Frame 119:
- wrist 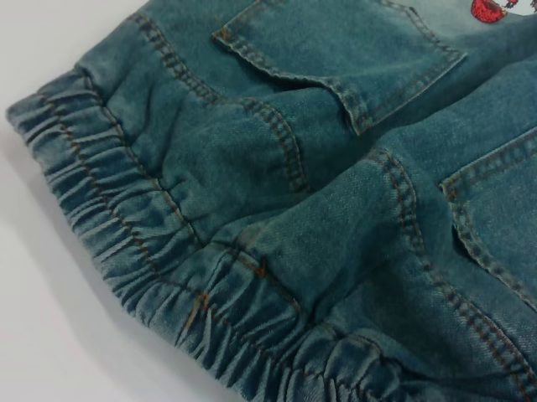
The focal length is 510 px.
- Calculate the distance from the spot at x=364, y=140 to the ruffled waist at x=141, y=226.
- About 124 mm.
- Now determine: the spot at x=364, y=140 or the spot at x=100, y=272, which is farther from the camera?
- The spot at x=364, y=140.
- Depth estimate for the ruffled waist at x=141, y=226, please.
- About 225 mm.
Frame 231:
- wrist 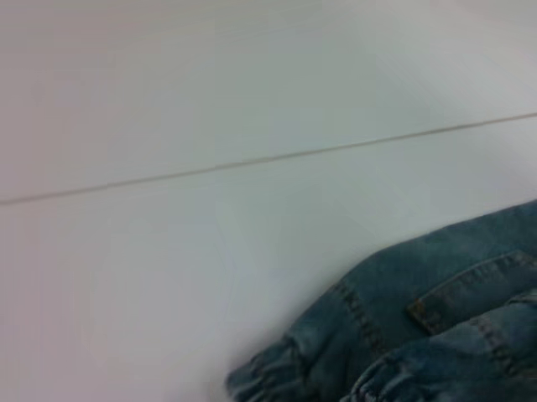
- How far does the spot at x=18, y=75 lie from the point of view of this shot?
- About 456 mm.
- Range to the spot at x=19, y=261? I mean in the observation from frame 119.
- About 219 mm.
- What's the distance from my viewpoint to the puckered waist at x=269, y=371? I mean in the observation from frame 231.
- About 260 mm.
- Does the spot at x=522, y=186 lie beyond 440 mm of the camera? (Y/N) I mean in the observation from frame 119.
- N.
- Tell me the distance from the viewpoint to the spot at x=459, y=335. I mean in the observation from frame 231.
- About 293 mm.
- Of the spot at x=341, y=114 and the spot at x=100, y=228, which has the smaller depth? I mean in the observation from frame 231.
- The spot at x=100, y=228.
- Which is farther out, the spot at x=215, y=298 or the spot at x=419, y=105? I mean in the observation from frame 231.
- The spot at x=419, y=105.
